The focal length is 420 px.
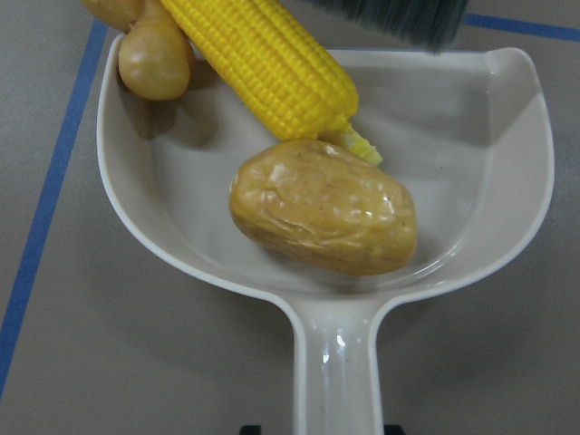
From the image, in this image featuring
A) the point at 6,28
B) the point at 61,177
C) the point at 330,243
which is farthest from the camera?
the point at 6,28

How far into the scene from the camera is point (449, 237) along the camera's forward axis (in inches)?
9.25

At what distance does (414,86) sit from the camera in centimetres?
25.9

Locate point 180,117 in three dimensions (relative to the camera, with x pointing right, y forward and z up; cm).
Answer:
(-6.4, 24.8, 6.0)

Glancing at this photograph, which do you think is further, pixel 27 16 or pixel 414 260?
pixel 27 16

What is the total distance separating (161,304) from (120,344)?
0.028 metres

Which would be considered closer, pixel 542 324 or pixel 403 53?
pixel 542 324

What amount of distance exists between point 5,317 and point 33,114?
117 mm

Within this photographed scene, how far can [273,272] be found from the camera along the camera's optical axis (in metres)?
0.225

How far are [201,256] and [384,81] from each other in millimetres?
153

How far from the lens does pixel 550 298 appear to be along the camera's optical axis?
22.9cm

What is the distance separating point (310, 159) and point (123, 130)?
0.352 ft

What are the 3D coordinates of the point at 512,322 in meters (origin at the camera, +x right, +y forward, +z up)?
(0.119, 0.225, -0.055)

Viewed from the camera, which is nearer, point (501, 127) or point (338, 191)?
point (338, 191)

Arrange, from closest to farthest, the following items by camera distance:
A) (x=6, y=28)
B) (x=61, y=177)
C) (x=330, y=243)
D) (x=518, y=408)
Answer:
(x=330, y=243) → (x=518, y=408) → (x=61, y=177) → (x=6, y=28)

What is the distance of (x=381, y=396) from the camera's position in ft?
0.699

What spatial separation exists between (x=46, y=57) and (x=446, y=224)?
0.260m

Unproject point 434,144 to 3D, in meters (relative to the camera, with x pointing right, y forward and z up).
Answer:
(0.085, 0.250, 0.045)

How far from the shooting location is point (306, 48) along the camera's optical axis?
0.675 ft

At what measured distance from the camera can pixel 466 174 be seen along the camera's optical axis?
24.5 cm

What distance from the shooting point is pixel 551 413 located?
8.40 inches

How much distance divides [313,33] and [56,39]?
161 millimetres

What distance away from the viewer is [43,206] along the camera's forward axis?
0.233 meters
